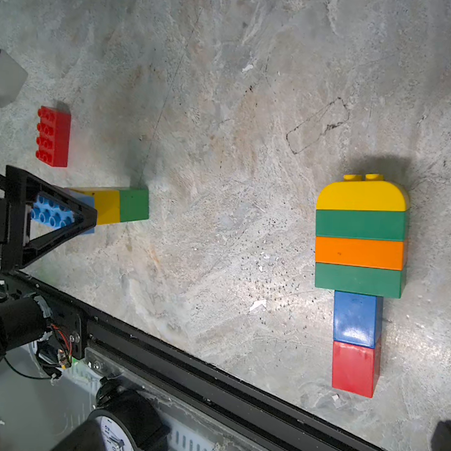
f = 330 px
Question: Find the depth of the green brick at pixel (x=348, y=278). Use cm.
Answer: roughly 24.8 cm

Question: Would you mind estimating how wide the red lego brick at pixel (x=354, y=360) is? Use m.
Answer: roughly 0.035 m

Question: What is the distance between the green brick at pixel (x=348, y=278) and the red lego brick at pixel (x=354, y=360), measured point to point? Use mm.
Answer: roughly 61 mm

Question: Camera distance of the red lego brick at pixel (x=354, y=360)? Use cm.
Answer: roughly 25.6 cm

